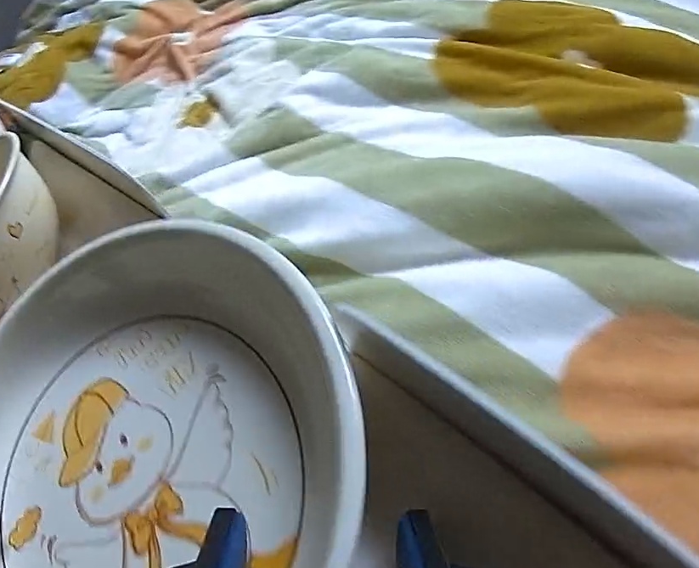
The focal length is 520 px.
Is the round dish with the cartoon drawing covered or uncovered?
Uncovered, open at the top

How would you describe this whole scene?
A pale round dish with a cartoon bird drawn inside it sits in a shallow tray or box, with part of another pale container at the left edge. Behind them lies a green and white striped fabric with large orange and mustard flower shapes. Two dark gripper tips show at the bottom.

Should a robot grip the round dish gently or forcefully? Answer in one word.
Gently

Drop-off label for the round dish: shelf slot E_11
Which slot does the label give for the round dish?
Shelf slot E_11

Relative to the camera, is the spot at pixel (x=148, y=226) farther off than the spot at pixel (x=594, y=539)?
Yes

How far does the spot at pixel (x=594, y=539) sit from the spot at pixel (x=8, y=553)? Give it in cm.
18.4

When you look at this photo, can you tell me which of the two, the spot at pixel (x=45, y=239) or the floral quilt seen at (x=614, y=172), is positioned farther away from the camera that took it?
floral quilt seen at (x=614, y=172)

